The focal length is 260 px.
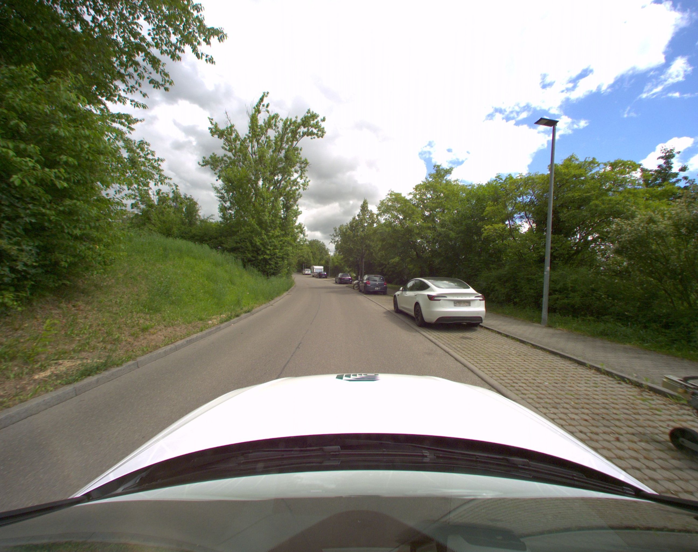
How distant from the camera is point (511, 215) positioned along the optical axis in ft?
41.2

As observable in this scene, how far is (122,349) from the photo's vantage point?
4.28m

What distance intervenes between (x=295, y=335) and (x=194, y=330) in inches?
99.9

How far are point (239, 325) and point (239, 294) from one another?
275 cm

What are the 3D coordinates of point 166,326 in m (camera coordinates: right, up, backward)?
(-4.39, -1.20, -6.10)

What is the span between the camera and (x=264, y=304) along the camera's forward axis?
486 inches

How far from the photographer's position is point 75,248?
4.81m

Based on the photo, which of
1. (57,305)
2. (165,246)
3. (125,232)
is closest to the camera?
(57,305)

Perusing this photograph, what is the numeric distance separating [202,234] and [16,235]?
74.6 ft

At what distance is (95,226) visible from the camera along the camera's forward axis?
16.6ft

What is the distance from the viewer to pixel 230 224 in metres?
21.9

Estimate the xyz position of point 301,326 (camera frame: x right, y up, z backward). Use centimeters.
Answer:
(-158, -156, -788)

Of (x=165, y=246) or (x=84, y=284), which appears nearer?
(x=84, y=284)

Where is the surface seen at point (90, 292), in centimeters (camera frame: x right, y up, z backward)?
(-596, -41, -592)

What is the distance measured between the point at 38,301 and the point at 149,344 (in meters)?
1.87

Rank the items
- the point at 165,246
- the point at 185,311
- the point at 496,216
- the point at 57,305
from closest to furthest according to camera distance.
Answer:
1. the point at 57,305
2. the point at 185,311
3. the point at 165,246
4. the point at 496,216

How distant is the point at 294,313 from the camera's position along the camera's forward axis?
10.8 metres

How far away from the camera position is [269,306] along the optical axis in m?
12.7

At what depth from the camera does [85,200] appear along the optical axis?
15.6 feet

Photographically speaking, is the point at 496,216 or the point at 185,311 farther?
the point at 496,216

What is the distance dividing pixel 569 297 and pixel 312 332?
26.5 ft

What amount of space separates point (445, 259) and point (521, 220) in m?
5.04

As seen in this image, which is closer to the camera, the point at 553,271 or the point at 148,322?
the point at 148,322
